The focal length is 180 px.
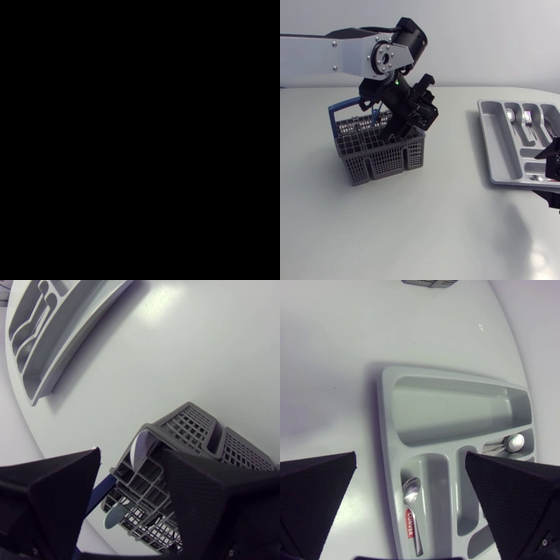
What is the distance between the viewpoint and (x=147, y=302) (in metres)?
0.219

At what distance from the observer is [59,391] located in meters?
0.378

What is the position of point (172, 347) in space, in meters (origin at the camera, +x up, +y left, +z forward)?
(0.099, -0.045, 0.224)

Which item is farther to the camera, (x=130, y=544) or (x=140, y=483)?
(x=130, y=544)

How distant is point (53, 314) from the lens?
10.23 inches

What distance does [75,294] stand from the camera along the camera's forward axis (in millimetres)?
241

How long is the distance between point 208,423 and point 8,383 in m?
0.735

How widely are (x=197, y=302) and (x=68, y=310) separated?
234 millimetres

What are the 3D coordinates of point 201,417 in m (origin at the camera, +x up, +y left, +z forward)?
(0.003, -0.074, 0.203)

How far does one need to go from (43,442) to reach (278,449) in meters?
0.581

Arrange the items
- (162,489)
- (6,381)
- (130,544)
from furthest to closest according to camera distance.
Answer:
(6,381) → (130,544) → (162,489)

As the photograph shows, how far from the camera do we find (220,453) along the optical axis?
0.144m

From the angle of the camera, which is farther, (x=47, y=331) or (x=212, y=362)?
(x=47, y=331)

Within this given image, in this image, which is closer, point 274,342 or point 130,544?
point 274,342

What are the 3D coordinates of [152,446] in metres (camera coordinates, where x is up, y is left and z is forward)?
(-0.021, -0.010, 0.140)

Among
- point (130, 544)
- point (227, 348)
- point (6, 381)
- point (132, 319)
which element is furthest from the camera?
point (6, 381)

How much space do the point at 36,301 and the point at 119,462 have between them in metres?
0.493

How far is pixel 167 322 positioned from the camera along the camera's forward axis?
0.705 ft

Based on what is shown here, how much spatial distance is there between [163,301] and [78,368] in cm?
20.6

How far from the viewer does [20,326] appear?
1.138 ft

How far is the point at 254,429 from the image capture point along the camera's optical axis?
0.646 feet

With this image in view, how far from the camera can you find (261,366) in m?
0.171

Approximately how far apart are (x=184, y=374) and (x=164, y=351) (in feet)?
0.143
